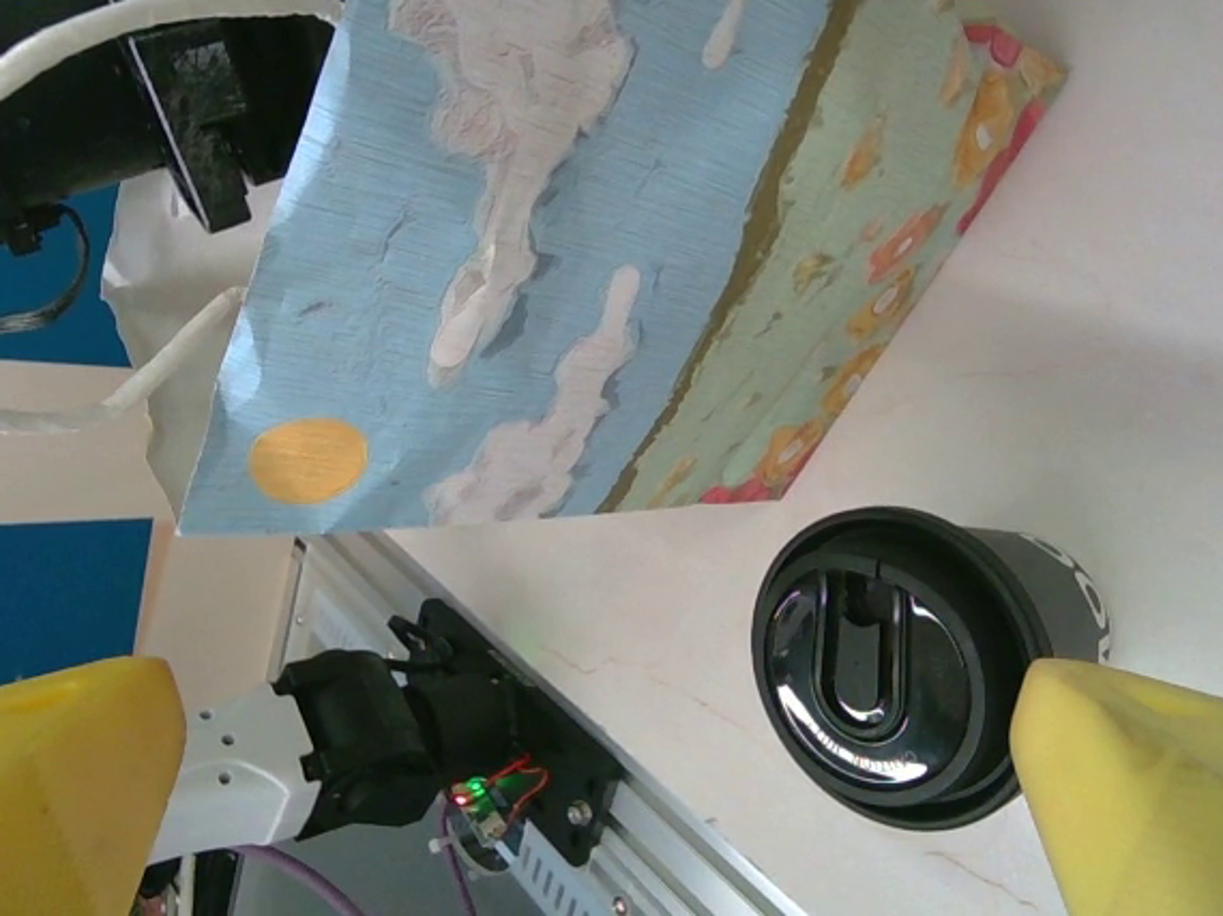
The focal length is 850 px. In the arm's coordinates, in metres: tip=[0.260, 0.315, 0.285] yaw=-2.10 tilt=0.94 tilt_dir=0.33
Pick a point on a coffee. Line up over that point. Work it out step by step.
Coffee: at (902, 661)
Going straight down, the gripper lands at: (1174, 557)
Offset right in the picture ~ -0.038 m
Offset up in the picture ~ -0.022 m
Picture right, in the arm's axes = (cos(yaw), sin(yaw)) = (cos(-2.10), sin(-2.10)) = (-0.505, -0.863)
Picture up, in the arm's axes = (-sin(yaw), cos(yaw)) = (0.863, -0.505)
Move = offset right * picture right + offset up * picture up = -0.038 * (-0.505, -0.863) + (-0.022) * (0.863, -0.505) = (0.000, 0.044) m
New position = tip + move = (0.260, 0.315) + (0.000, 0.044) = (0.260, 0.359) m
Distance to move = sqrt(0.000**2 + 0.044**2) = 0.044 m
Lined up before the move (within 0.02 m)? 0.044 >= 0.02, so no
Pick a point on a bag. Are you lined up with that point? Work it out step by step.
Bag: at (612, 209)
Going straight down, the gripper lands at: (1174, 557)
Offset right in the picture ~ -0.076 m
Offset up in the picture ~ 0.092 m
Picture right, in the arm's axes = (cos(yaw), sin(yaw)) = (cos(-2.10), sin(-2.10)) = (-0.505, -0.863)
Picture up, in the arm's axes = (-sin(yaw), cos(yaw)) = (0.863, -0.505)
Move = offset right * picture right + offset up * picture up = -0.076 * (-0.505, -0.863) + 0.092 * (0.863, -0.505) = (0.118, 0.019) m
New position = tip + move = (0.260, 0.315) + (0.118, 0.019) = (0.378, 0.334) m
Distance to move = sqrt(0.118**2 + 0.019**2) = 0.120 m
Lined up (within 0.02 m)? 0.120 >= 0.02, so no
